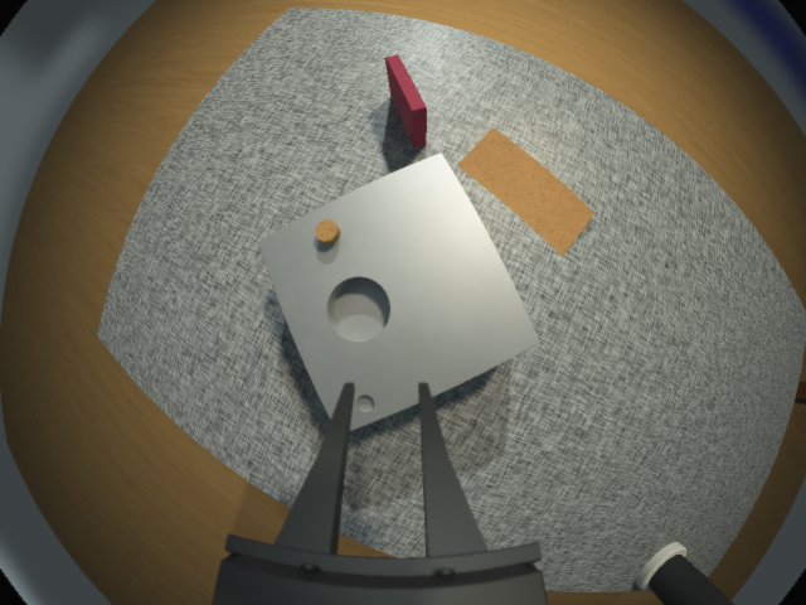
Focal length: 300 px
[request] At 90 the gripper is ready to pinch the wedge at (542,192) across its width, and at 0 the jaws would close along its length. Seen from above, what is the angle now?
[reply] 43°
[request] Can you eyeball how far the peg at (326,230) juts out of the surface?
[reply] 0.3 inches
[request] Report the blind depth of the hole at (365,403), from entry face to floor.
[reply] 0.2 inches
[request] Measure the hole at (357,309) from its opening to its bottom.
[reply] 0.6 inches
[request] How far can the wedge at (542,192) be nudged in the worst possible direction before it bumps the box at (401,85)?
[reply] 1.4 inches
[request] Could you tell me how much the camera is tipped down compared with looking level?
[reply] 85°
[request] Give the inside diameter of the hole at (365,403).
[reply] 0.5 inches
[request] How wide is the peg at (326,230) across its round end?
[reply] 0.6 inches
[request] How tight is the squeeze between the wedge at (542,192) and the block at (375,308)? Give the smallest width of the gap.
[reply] 1.3 inches
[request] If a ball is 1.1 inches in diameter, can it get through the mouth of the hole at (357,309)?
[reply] Yes
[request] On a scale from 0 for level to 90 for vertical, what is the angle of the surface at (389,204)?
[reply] 0°
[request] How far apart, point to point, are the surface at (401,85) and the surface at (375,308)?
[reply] 7.5 inches
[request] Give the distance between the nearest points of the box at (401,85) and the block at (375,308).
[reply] 2.0 inches
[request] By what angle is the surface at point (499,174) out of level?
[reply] 9°
